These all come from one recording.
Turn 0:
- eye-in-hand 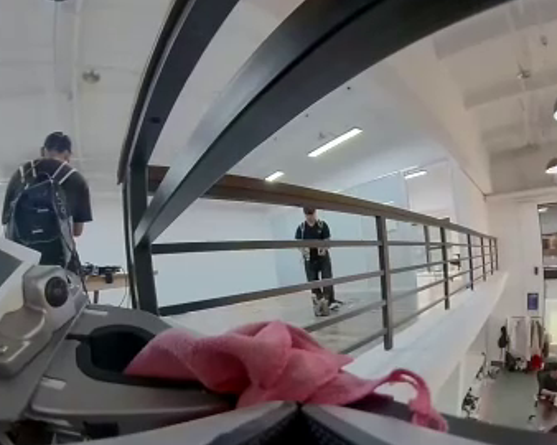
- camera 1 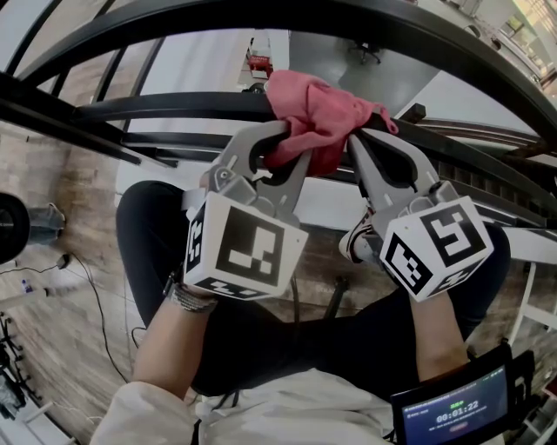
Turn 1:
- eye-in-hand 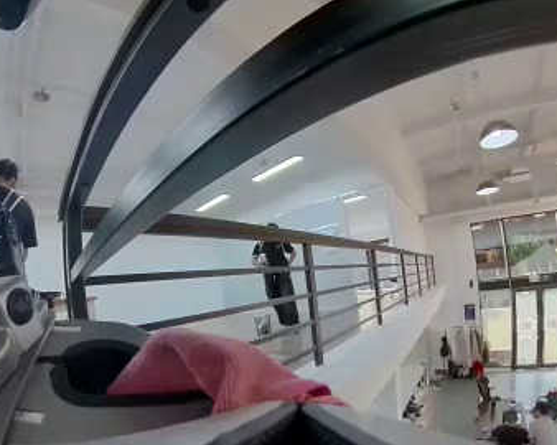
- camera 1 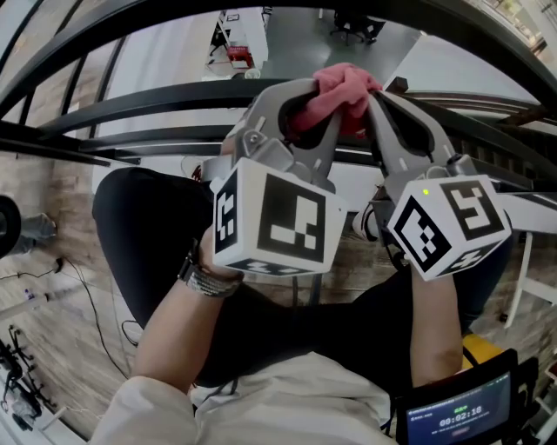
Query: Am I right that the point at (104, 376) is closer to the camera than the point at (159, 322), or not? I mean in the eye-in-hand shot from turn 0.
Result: Yes.
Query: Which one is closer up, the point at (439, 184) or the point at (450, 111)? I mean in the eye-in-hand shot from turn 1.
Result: The point at (450, 111).
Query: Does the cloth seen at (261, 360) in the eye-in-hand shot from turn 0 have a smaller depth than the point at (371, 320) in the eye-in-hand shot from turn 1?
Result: Yes.
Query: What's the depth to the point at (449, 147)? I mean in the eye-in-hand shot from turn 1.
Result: Approximately 4.48m.
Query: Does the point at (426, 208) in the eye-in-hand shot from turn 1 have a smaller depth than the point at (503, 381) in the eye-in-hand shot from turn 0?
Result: No.
